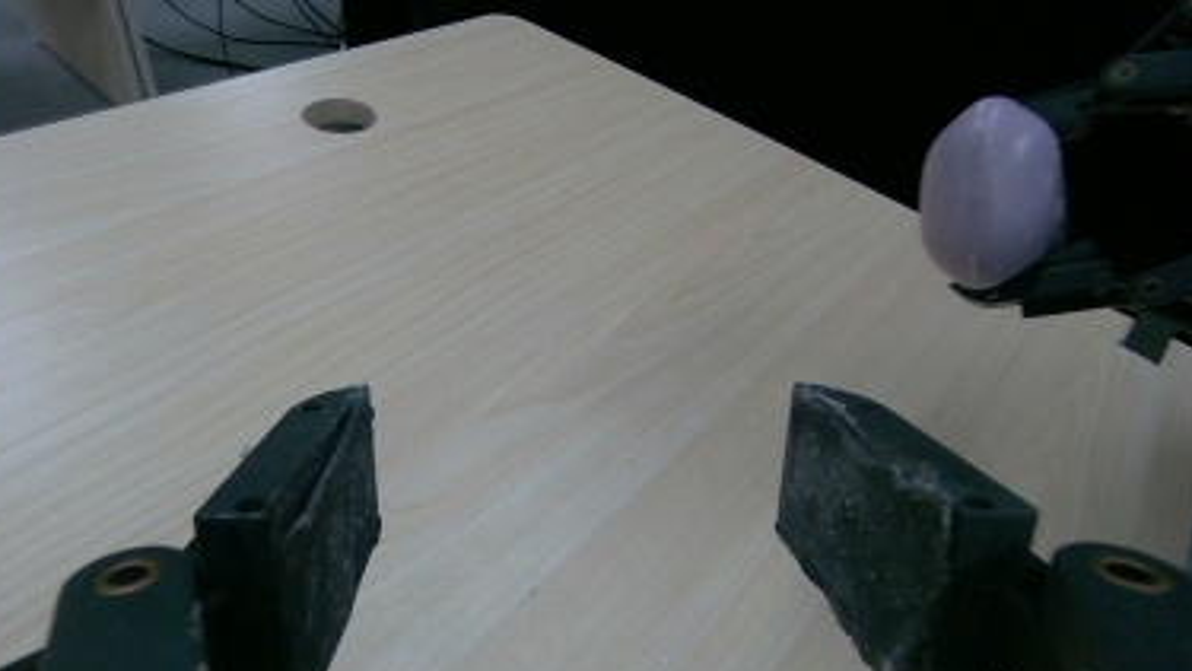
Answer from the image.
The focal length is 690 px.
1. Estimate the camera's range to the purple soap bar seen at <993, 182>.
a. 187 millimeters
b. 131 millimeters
a
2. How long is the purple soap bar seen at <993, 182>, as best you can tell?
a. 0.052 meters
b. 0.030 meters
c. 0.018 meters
a
